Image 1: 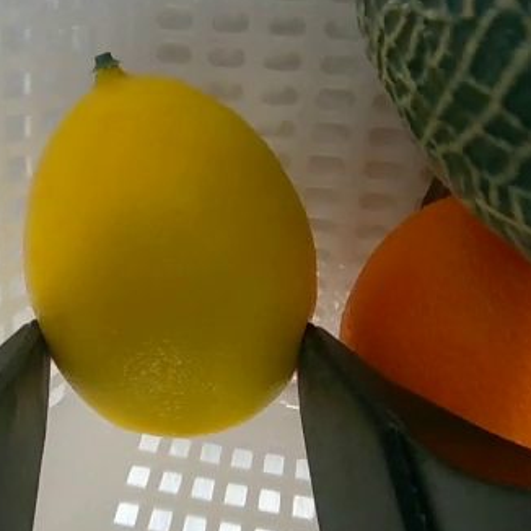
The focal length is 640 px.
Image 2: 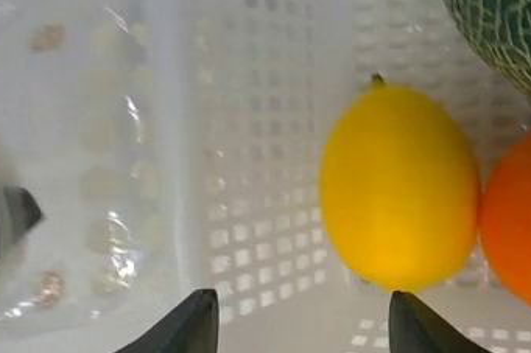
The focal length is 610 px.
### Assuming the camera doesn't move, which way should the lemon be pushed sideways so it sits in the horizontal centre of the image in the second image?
left

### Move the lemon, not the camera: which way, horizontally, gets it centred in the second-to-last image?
right

